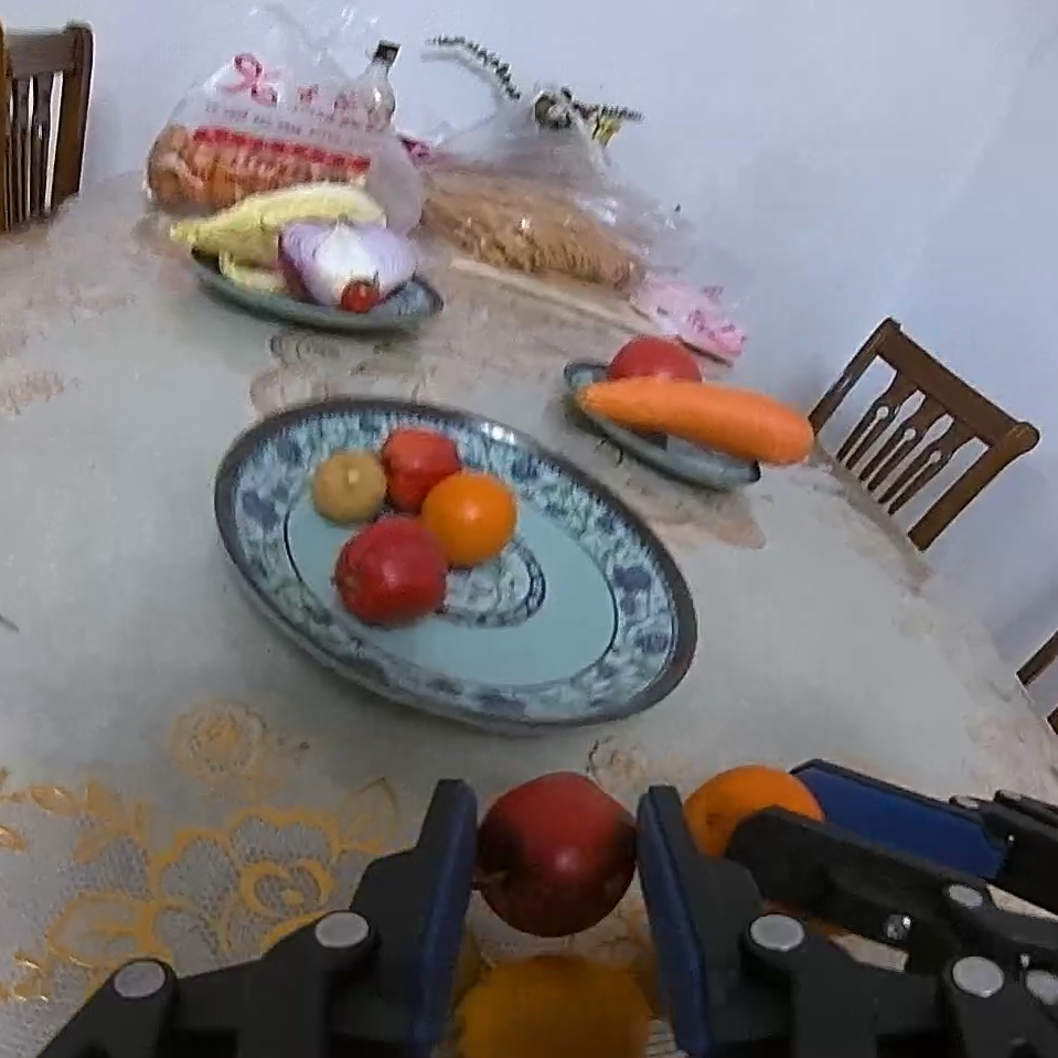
Is the red apple at x=556, y=843 farther from the camera than the large blue-and-white patterned plate at x=575, y=629, or is it the other way around? Answer in a sentence.
=> The large blue-and-white patterned plate is deeper.
Find the true width of the red apple at x=556, y=843. Report lengths in mm. Tell me briefly.
=> About 30 millimeters across.
Of the small yellowish round fruit at x=348, y=484 and the carrot, which one is farther from the camera? Tell me briefly.
=> The carrot.
